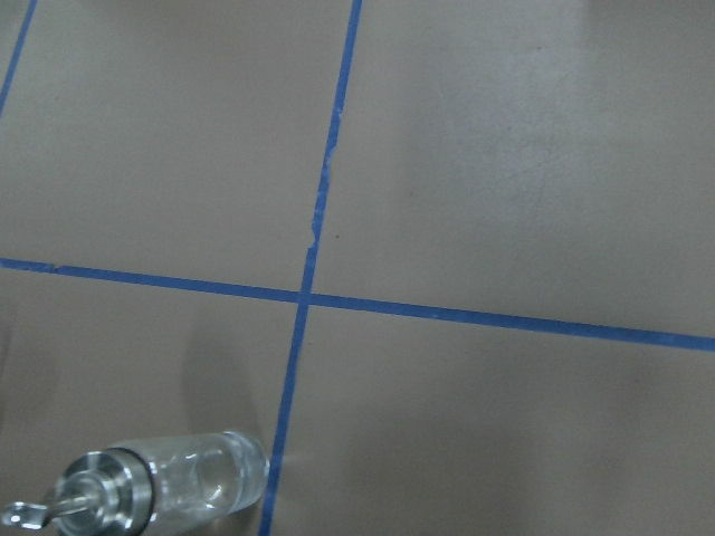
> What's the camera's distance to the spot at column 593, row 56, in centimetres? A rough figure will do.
44
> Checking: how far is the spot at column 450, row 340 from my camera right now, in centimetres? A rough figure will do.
41
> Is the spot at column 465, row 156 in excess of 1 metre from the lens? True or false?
False.
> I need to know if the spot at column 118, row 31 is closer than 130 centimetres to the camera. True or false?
True.
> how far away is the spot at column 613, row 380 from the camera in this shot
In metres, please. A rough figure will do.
0.38
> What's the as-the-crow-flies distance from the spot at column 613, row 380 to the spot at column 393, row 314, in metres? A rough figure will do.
0.17
